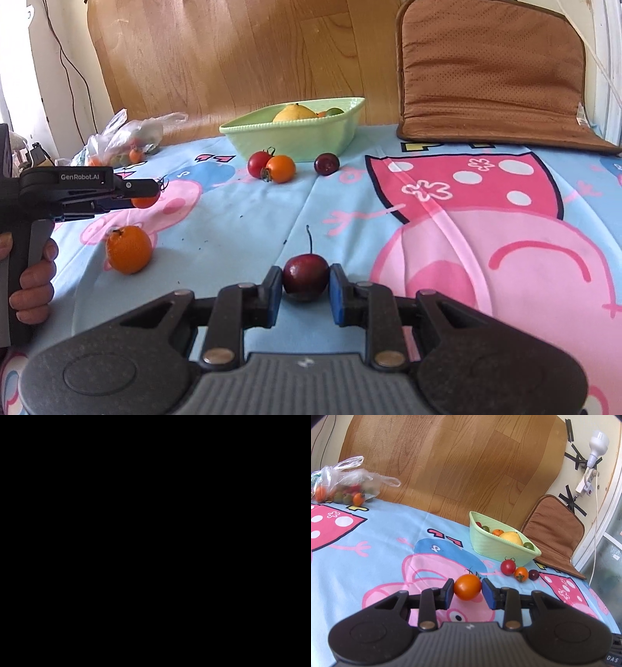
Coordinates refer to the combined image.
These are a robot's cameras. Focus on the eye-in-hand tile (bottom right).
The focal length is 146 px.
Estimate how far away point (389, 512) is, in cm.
29.2
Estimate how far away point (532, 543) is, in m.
0.355
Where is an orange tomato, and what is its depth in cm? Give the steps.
Location: (467, 587)
Opposite edges: (468, 573), (468, 600)
Apparent size = 600 - 573 = 27 px
Real size ≈ 2.7 cm
Depth = focal length * real size / apparent size = 146 * 2.7 / 27 = 14.6 cm
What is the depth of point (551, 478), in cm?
40.6
